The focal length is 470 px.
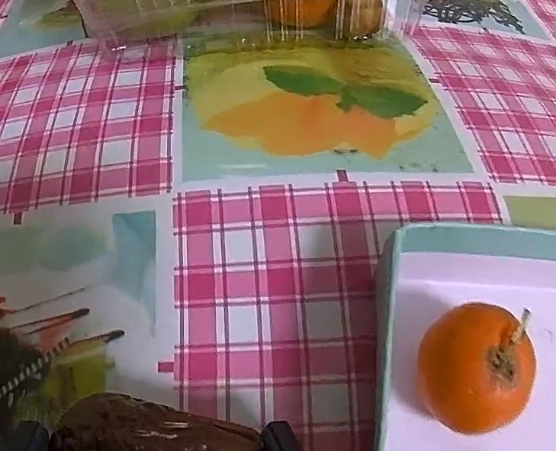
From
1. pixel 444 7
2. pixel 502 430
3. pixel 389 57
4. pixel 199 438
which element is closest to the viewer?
pixel 199 438

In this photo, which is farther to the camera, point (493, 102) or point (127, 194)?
point (493, 102)

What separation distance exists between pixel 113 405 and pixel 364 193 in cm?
11.0

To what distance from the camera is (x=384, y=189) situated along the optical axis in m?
0.168

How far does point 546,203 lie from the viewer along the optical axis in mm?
169

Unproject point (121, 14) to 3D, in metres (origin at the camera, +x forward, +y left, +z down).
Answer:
(0.194, 0.065, -0.101)

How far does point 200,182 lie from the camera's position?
0.168 m

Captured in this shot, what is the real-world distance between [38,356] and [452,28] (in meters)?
0.271

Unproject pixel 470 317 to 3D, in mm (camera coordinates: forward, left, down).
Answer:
(116, -53, 22)

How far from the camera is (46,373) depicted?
0.436 feet

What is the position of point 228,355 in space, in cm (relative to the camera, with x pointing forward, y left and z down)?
(14.0, 1.5, 4.0)

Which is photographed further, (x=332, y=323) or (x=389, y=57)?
(x=389, y=57)

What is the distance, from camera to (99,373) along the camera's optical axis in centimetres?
13.4

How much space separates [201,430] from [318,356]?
50 mm

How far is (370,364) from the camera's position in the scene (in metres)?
0.140

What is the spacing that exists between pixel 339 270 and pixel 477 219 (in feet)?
0.190

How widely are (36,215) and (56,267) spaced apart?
0.025 m

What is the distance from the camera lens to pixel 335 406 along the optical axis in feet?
0.436

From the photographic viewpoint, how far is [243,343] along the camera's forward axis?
14.2 centimetres

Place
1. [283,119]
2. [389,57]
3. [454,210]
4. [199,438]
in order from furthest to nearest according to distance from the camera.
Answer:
1. [389,57]
2. [283,119]
3. [454,210]
4. [199,438]

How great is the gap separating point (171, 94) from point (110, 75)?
3.8 cm

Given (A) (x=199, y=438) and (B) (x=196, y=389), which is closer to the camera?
(A) (x=199, y=438)

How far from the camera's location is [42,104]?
0.641ft
